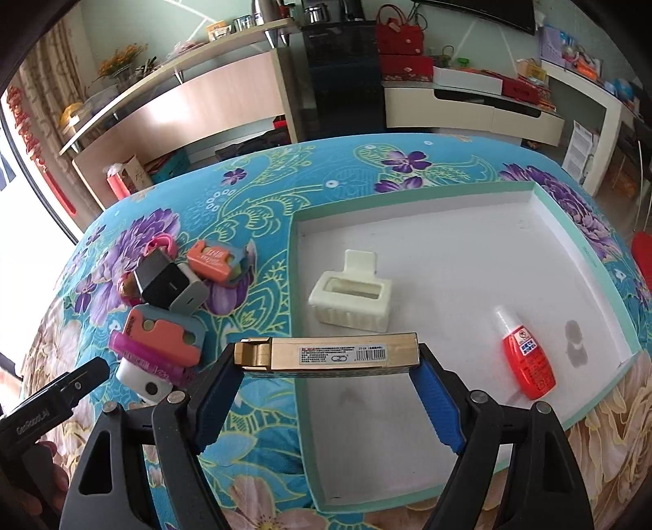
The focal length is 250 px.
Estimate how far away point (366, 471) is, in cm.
11.8
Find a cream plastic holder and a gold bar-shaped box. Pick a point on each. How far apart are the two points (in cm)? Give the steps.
Cream plastic holder: at (351, 300), depth ≈ 15.5 cm
Gold bar-shaped box: at (326, 353), depth ≈ 10.1 cm
Offset across the image ≈ 2.4 cm
Depth offset = 15.5 - 10.1 = 5.4 cm
Total distance = √(offset across the image² + depth offset²) = √(2.4² + 5.4²) = 5.9 cm
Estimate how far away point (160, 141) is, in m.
1.16
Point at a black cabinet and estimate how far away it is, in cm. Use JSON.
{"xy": [342, 78], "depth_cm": 85.9}
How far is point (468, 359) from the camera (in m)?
0.15
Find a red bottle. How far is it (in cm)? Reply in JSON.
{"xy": [526, 363], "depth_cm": 11.7}
